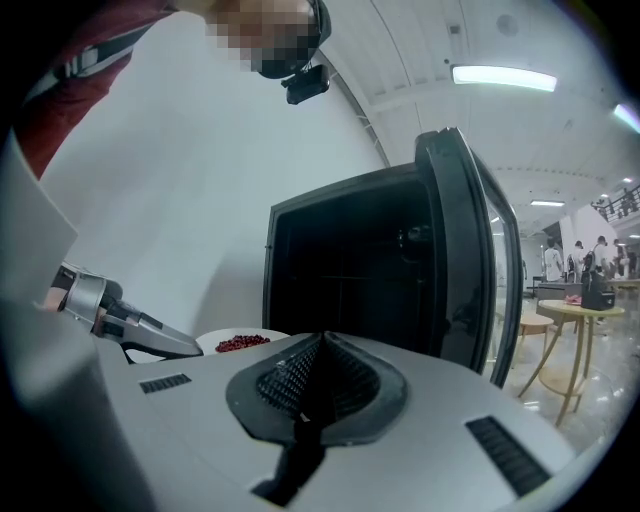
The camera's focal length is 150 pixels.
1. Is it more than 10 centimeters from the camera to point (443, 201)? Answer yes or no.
yes
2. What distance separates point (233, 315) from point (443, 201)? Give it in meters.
distance from point (233, 315) to point (443, 201) is roughly 0.586 meters
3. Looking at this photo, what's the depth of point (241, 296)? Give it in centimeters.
From where the picture was taken, point (241, 296) is about 47.1 centimeters away.
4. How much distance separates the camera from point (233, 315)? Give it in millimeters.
The distance between the lens and point (233, 315) is 436 millimeters.
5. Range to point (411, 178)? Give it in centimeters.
Point (411, 178) is at a depth of 20.3 centimeters.
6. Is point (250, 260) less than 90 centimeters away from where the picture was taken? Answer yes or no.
yes
